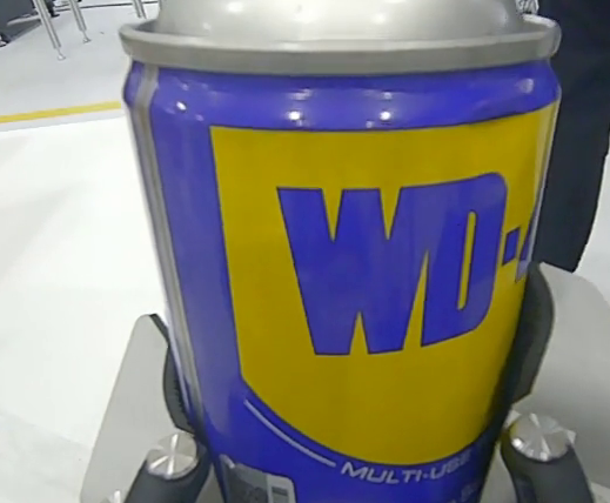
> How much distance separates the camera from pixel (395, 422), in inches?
approx. 3.2 inches
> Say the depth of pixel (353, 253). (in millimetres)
approx. 71 millimetres
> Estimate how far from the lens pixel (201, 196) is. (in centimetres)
approx. 7.5 centimetres
